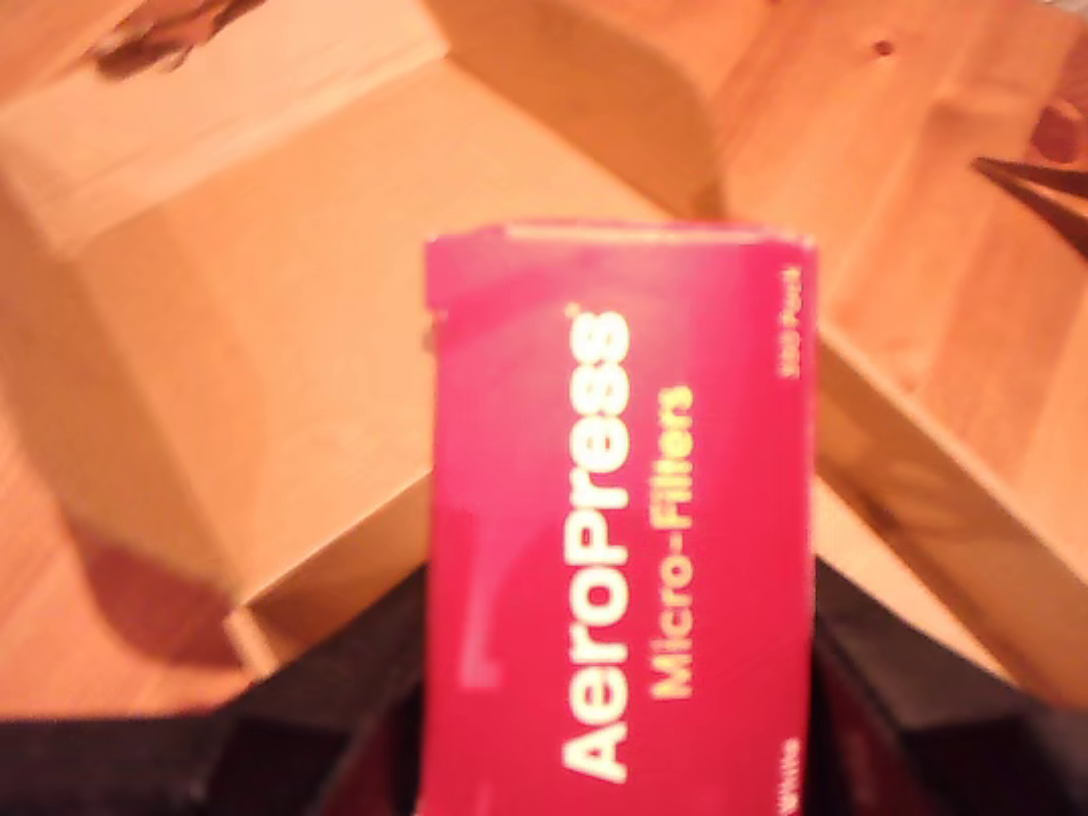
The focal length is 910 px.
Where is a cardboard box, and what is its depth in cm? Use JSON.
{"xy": [620, 669], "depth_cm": 8.7}
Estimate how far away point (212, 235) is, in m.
0.381
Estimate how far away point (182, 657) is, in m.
0.304
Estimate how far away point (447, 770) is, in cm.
8.4
